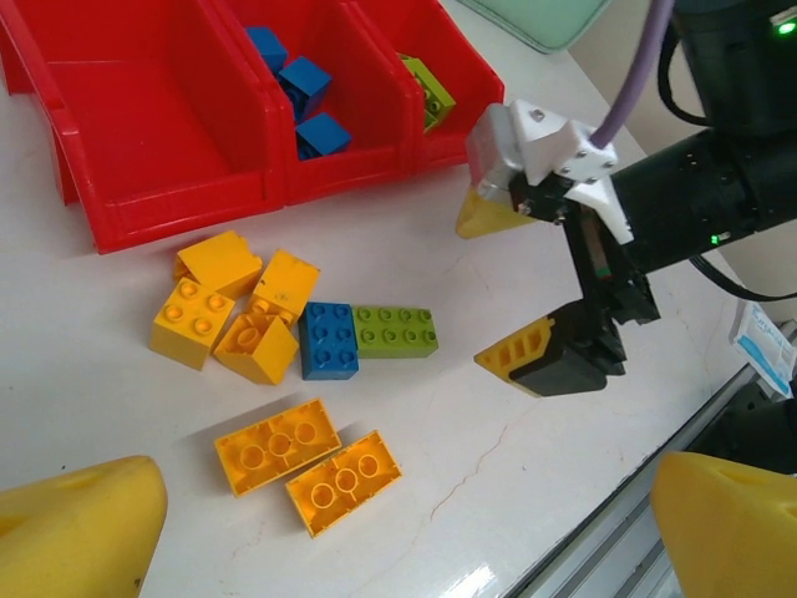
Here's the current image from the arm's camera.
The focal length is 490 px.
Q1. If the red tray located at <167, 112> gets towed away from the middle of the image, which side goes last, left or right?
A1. right

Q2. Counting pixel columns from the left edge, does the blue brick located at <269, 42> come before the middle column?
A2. yes

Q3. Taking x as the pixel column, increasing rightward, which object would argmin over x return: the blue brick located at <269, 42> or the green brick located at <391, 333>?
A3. the blue brick

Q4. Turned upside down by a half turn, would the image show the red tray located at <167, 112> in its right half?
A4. yes

